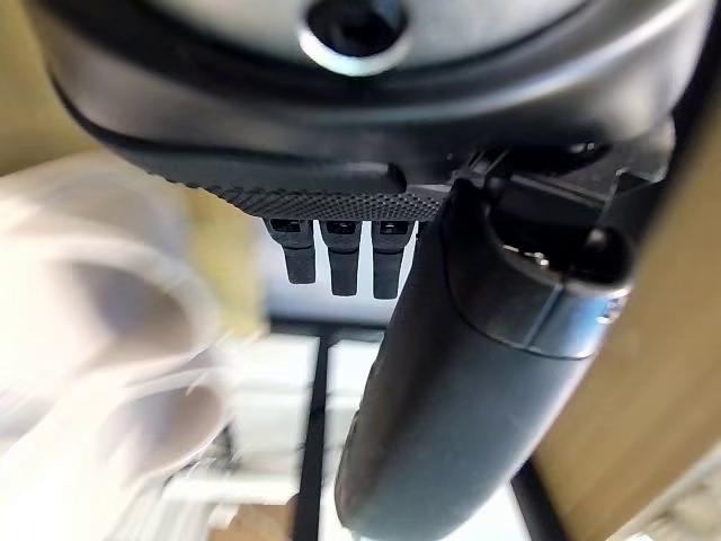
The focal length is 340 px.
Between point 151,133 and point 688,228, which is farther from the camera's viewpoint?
point 688,228

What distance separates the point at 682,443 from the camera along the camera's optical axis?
24.5cm

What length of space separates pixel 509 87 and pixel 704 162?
304 mm

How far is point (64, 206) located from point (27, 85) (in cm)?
5.2

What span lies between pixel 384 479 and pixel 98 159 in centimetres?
16.4

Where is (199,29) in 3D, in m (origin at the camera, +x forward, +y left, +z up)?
(0.038, 0.020, 0.028)

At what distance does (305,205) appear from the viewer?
0.276 ft

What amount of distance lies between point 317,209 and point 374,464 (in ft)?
0.20

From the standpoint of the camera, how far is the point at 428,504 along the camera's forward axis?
0.08m

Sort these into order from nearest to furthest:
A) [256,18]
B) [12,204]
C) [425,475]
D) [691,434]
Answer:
[256,18] → [425,475] → [12,204] → [691,434]

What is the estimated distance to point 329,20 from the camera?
3.7cm

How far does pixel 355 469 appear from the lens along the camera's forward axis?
8.7 cm

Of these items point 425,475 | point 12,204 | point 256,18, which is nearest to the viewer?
point 256,18

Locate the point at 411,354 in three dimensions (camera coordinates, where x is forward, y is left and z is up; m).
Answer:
(0.063, -0.006, -0.013)

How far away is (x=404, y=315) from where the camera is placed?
0.07 meters

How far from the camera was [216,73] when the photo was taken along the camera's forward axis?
0.136 feet

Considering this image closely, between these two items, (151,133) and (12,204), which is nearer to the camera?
(151,133)

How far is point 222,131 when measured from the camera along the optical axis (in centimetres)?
4.7

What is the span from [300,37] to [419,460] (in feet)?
0.24

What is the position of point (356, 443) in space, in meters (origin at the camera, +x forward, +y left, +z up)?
(0.086, 0.005, -0.040)

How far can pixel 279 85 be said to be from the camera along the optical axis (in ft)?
0.14

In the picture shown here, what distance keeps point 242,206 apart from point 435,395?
0.06 m

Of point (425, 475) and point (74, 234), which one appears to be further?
point (74, 234)
